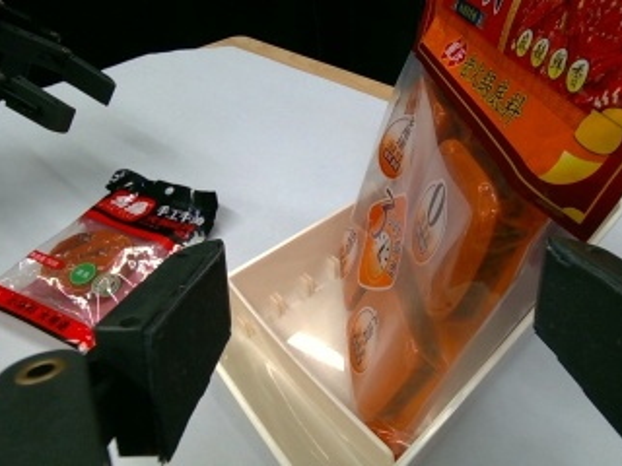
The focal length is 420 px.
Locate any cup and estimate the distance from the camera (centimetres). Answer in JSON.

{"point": null, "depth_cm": null}

What distance is the bag near x=449, y=224 from the camera at, in centimetres? Answer in JSON.

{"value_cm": 15}

